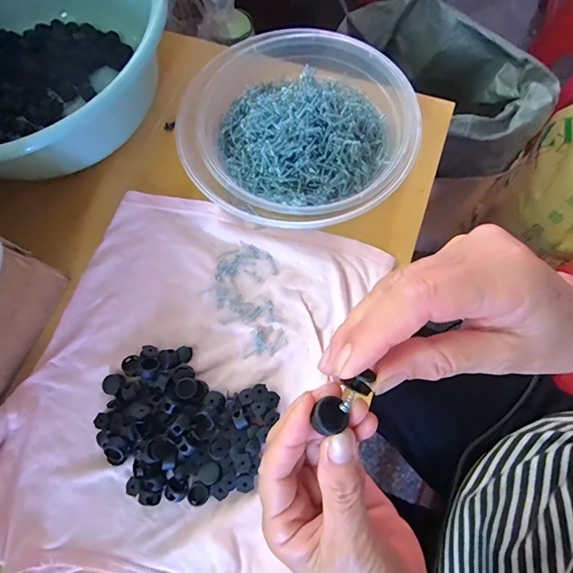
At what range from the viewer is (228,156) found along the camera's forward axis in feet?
1.216

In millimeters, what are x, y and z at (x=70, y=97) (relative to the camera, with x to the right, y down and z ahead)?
(-238, -209, 411)

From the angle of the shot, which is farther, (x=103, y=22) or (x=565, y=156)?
(x=565, y=156)

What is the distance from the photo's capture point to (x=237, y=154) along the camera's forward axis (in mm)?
363

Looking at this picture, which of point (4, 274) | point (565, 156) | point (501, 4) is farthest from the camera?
point (501, 4)

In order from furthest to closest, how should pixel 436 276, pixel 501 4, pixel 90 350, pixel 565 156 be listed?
pixel 501 4, pixel 565 156, pixel 90 350, pixel 436 276

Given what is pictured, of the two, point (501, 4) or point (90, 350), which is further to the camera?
point (501, 4)

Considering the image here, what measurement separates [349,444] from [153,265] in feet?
0.831

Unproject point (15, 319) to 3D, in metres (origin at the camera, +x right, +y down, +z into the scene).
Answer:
(-0.219, 0.026, 0.301)

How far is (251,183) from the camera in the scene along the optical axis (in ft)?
1.157

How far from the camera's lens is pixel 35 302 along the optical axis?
1.038 ft

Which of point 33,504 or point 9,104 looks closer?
point 33,504

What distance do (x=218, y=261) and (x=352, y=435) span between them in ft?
0.731

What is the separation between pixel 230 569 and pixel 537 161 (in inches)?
31.10

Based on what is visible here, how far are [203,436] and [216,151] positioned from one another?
262 mm

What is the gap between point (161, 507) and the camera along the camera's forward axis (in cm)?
29.8

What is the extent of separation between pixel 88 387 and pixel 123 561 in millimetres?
137

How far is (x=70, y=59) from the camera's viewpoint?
418mm

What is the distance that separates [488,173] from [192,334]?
1.890 feet

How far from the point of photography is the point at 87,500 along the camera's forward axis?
300mm

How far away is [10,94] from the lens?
0.410 m

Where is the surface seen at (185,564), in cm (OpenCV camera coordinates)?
(-7.7, 21.2, 28.4)

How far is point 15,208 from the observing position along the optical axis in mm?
354
